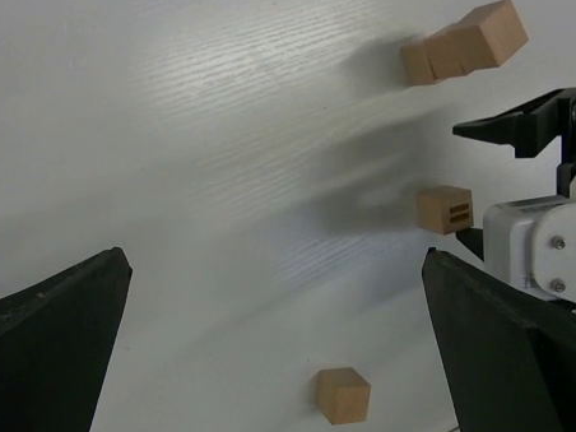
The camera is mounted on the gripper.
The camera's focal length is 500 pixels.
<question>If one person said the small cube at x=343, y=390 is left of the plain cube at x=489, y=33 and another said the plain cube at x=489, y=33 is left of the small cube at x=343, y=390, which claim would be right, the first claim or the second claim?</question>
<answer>the first claim</answer>
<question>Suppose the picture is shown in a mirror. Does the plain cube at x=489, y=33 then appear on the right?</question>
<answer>no</answer>
